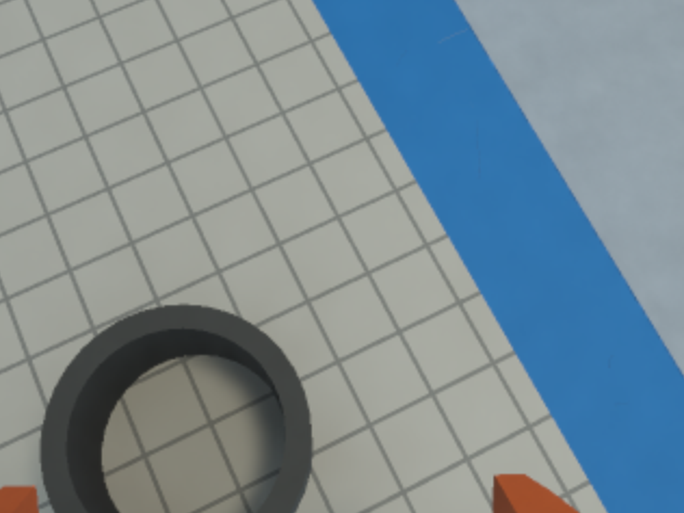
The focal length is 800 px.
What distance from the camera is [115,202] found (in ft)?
1.17

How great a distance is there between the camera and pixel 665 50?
4.296 feet

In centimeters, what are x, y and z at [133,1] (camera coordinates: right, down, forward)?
(-10.3, -12.5, 38.9)

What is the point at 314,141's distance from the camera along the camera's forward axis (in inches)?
14.47

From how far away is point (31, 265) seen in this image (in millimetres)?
345

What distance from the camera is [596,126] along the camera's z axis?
4.144 ft

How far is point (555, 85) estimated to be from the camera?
1.28 meters

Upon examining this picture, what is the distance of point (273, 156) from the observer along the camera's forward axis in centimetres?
36.5

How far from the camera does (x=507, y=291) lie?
0.35 m

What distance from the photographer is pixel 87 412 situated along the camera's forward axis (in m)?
0.30

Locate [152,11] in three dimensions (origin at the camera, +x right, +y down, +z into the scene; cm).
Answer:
(-9.2, -11.9, 38.8)
